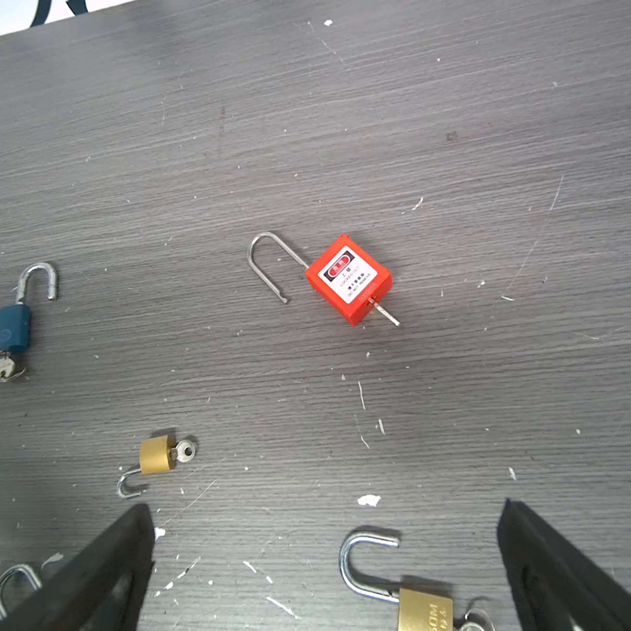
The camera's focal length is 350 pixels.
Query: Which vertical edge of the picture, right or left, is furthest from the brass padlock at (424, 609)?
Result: Left
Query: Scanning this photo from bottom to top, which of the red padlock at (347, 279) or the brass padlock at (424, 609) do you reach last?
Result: The red padlock
